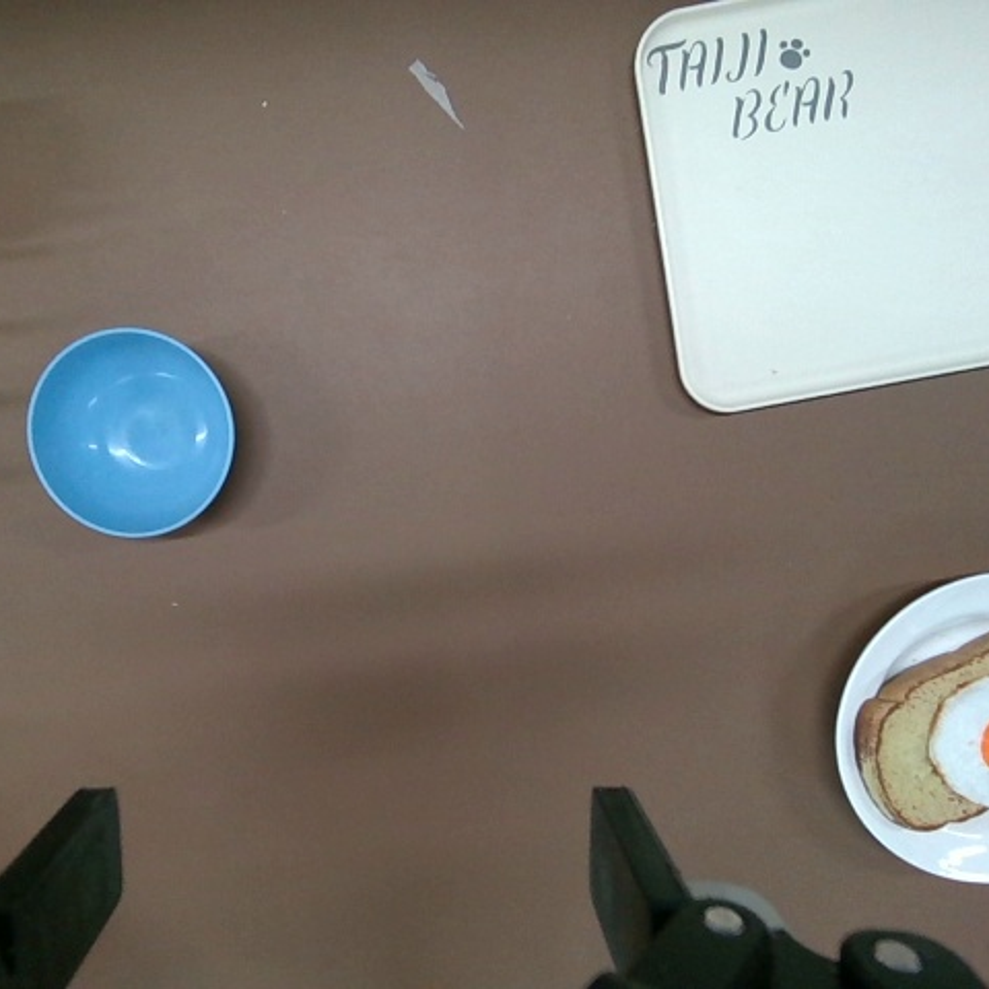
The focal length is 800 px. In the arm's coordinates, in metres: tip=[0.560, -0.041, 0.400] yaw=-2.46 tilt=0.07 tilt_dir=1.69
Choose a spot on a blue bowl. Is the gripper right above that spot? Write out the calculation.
Blue bowl: at (128, 417)
Going straight down, the gripper lands at: (414, 509)
Gap right in the picture ≈ -0.196 m
Gap up in the picture ≈ 0.068 m
Picture right, in the arm's axes = (cos(yaw), sin(yaw)) = (cos(-2.46), sin(-2.46)) = (-0.777, -0.630)
Picture up, in the arm's axes = (-sin(yaw), cos(yaw)) = (0.630, -0.777)
Move = gap right × picture right + gap up × picture up = -0.196 × (-0.777, -0.630) + 0.068 × (0.630, -0.777) = (0.195, 0.071) m
Target = tip + move = (0.560, -0.041) + (0.195, 0.071) = (0.755, 0.030) m
Length of the move = √(0.195² + 0.071²) = 0.208 m
Lined up (within 0.02 m)? 0.208 ≥ 0.02, so no
